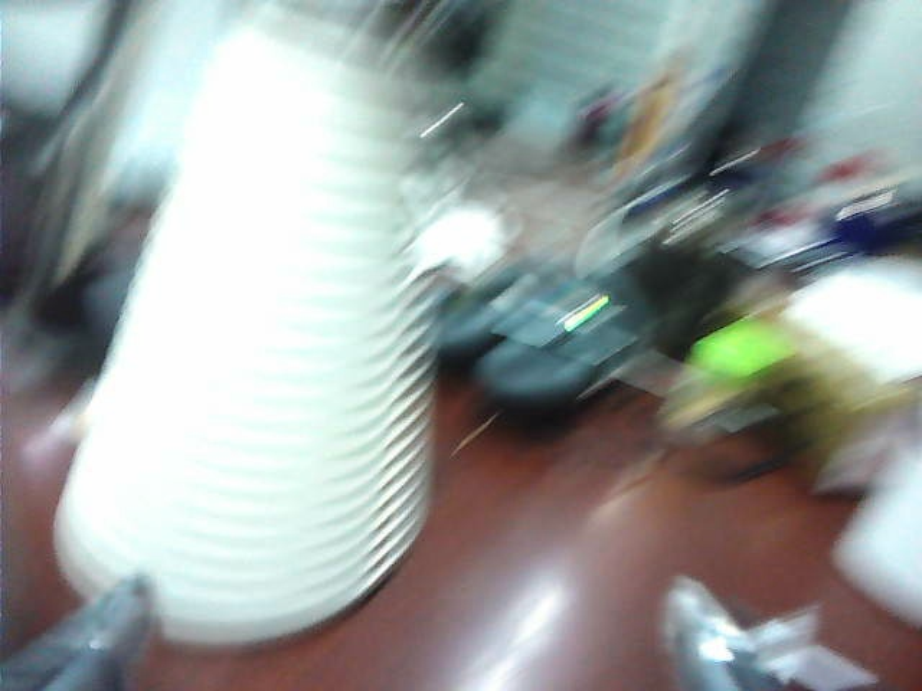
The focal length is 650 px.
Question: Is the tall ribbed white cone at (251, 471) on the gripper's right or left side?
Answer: Left, that's it.

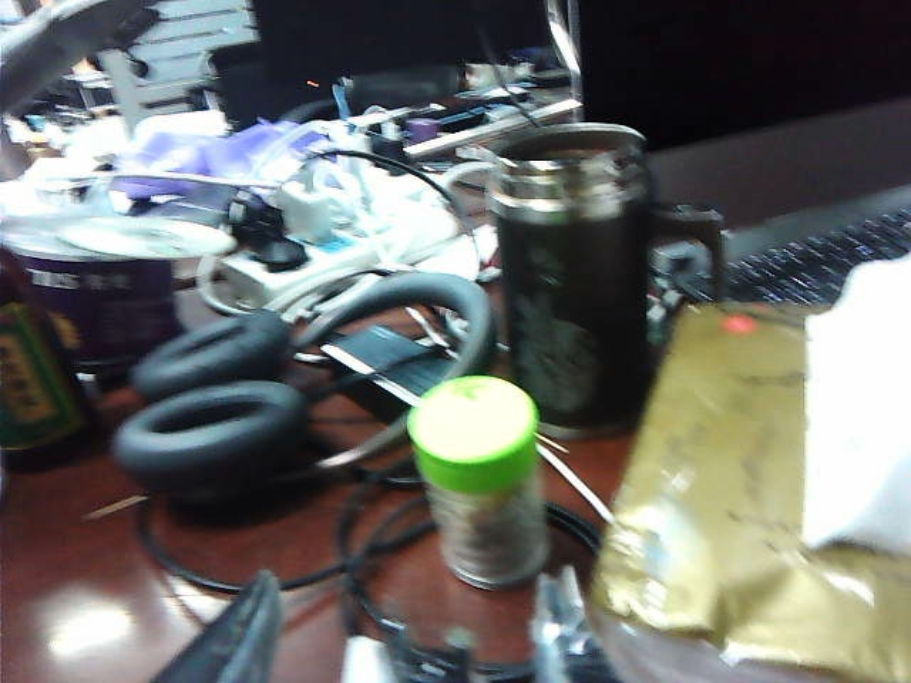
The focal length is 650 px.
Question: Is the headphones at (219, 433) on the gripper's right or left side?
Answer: Left, that's it.

